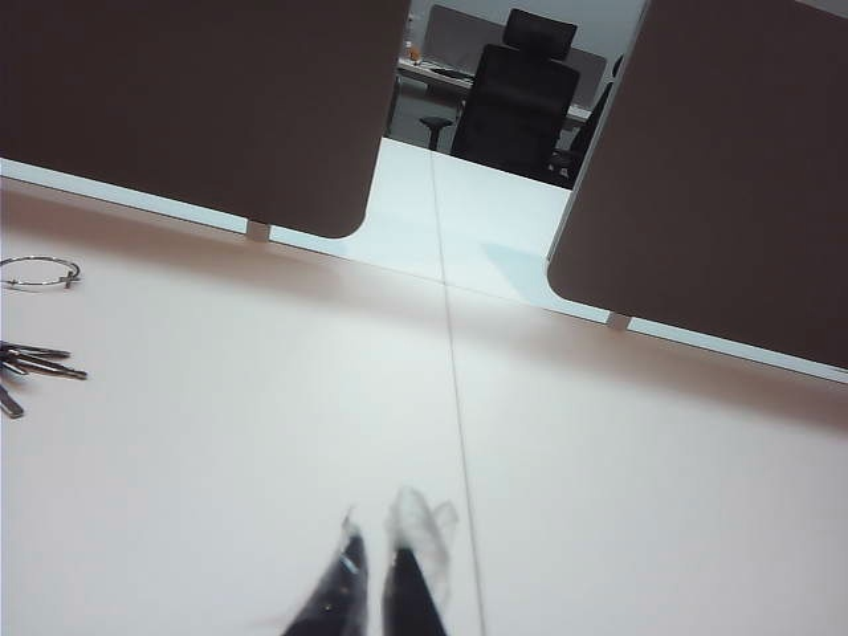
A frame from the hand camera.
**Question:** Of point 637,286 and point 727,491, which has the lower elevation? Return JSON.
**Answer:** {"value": "point 727,491"}

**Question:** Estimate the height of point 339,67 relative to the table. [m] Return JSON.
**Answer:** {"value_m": 0.185}

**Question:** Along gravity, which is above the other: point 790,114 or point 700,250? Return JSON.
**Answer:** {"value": "point 790,114"}

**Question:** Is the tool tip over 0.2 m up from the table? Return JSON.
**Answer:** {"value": false}

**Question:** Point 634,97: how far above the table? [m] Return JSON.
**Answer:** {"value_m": 0.230}

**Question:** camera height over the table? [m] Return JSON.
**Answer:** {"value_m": 0.241}

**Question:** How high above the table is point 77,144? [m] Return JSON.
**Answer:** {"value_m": 0.059}

